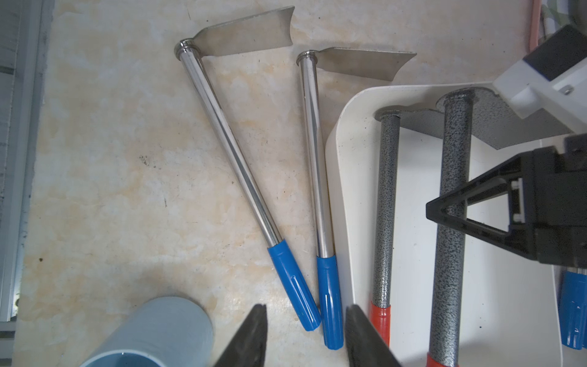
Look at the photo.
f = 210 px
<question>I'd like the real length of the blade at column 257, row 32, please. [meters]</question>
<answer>0.110 m</answer>
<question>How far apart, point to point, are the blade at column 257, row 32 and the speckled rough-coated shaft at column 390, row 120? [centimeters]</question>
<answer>18.3 cm</answer>
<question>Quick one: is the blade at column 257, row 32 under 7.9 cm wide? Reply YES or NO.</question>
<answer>YES</answer>
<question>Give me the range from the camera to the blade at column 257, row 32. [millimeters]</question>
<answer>240 mm</answer>
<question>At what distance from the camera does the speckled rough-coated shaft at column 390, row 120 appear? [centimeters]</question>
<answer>24.4 cm</answer>
